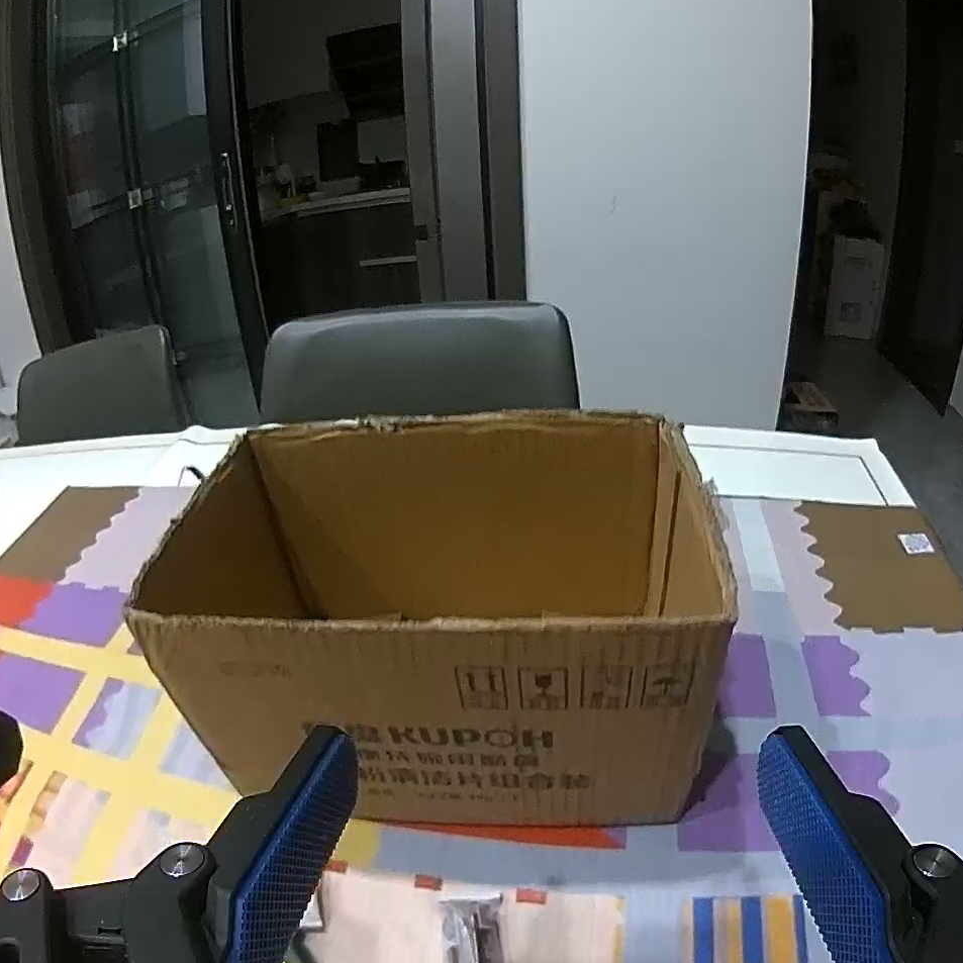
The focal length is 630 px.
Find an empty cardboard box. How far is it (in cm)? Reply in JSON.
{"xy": [449, 714], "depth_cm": 22.5}
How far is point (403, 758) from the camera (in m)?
0.25
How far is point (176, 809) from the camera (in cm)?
29.1
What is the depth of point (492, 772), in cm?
25.3
